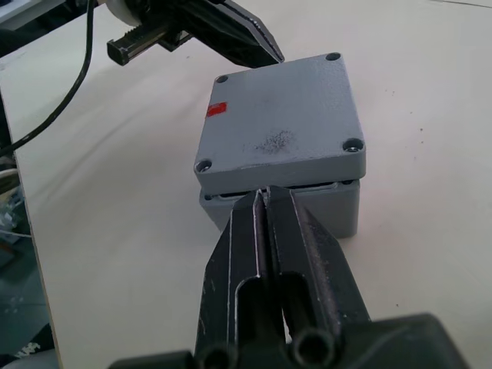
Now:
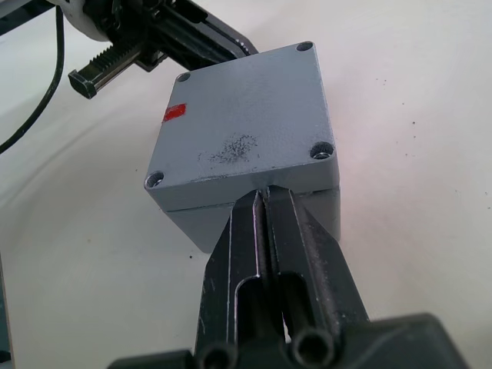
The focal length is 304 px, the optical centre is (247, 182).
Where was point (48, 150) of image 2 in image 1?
[93, 129]
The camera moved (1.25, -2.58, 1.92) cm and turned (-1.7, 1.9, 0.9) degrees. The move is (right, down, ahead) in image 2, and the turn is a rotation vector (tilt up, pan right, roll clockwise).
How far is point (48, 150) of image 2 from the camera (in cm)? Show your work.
Same point in image 1: (93, 129)
Lens distortion: small
With the camera's turn undone = (93, 129) rotated by (1.7, -1.9, -0.9) degrees = (78, 121)
Shift in x = 78 - 48 = 30 px
Pixels from centre = 78 - 247 = -169 px
Depth = (focal length * move right - pixels from centre * move ahead) / shift = (304 * 1.25 - (-169) * 1.92) / 30 = (380 - (-324.48)) / 30 = 704.48 / 30 = 23.5 cm
